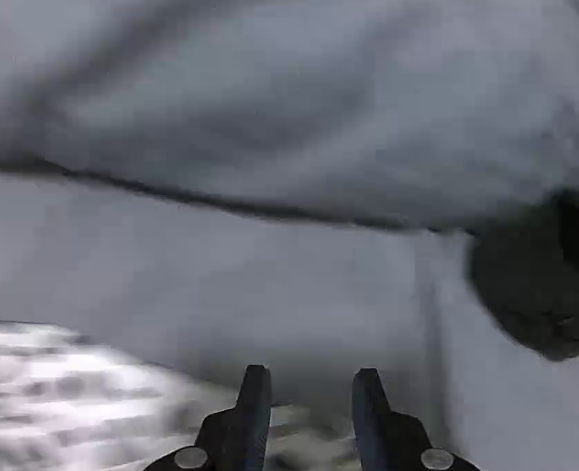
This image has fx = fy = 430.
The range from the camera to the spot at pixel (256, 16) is 0.124 m.
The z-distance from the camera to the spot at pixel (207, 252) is 0.163 m.
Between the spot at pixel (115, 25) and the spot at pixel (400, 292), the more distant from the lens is the spot at pixel (400, 292).
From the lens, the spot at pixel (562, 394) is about 0.133 m away.
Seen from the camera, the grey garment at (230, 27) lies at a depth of 0.126 m.
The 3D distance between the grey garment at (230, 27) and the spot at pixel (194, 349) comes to 0.110 m.
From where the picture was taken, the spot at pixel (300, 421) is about 0.129 m away.
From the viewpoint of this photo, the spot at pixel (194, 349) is 0.143 m away.
